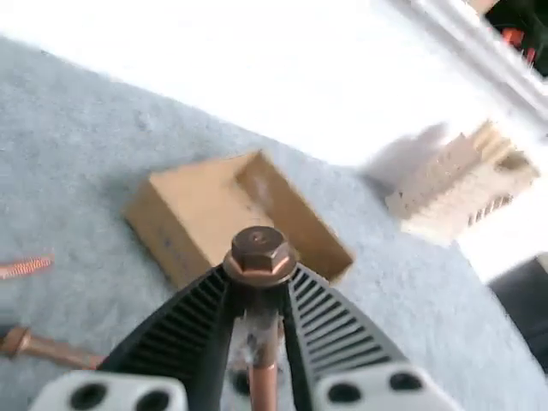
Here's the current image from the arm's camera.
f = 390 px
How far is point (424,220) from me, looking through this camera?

60.0 cm.

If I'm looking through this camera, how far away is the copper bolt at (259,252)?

11.1 cm.

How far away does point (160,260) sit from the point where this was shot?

30.2 cm.

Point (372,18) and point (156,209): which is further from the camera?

Point (372,18).

